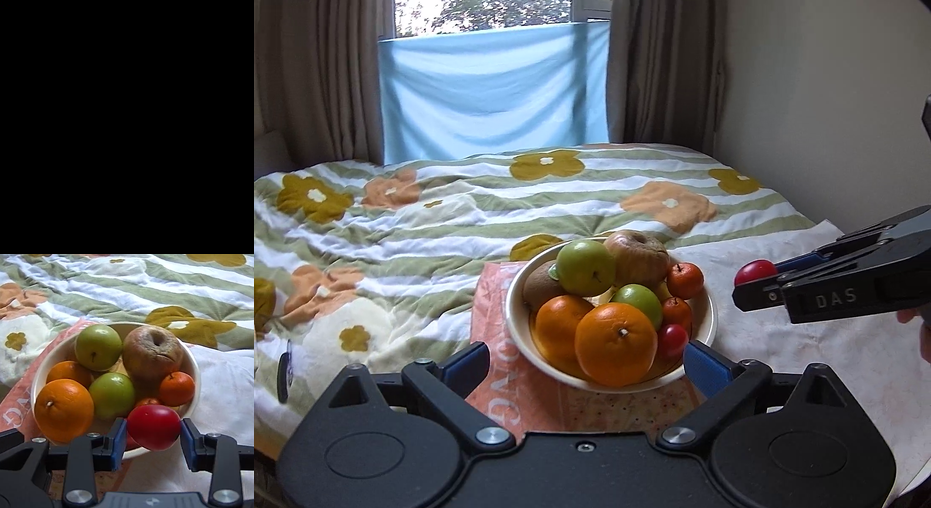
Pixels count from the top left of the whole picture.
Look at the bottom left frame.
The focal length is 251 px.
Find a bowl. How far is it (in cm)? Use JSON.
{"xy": [194, 390], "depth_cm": 26.1}
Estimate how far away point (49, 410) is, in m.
0.211
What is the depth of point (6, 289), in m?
0.838
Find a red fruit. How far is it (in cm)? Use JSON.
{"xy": [153, 427], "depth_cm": 13.3}
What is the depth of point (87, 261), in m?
1.007
